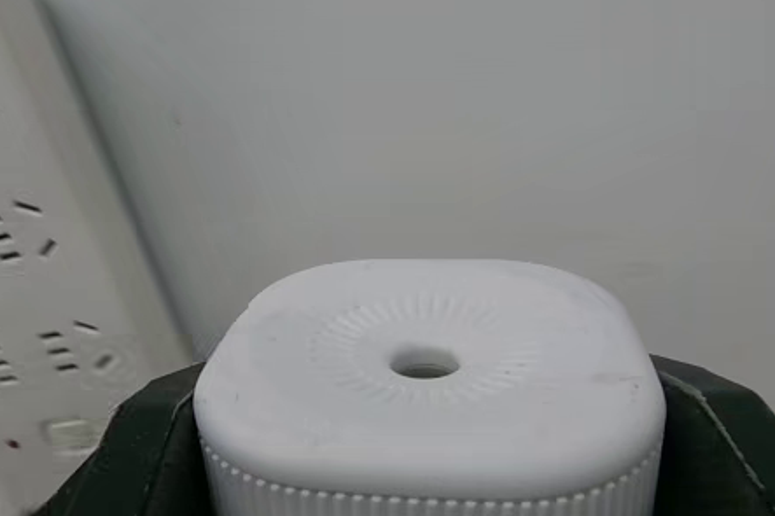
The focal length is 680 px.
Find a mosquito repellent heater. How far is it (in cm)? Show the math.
Position in the image: (432, 436)
Endpoints: (214, 493), (653, 493)
Apparent size = 653 - 214 = 439 px
Physical size ≈ 4.8 cm
Depth = focal length × physical size / apparent size = 680 × 4.8 / 439 = 7.4 cm
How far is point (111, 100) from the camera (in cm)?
21.2
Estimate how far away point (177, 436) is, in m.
0.075
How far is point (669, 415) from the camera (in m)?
0.081
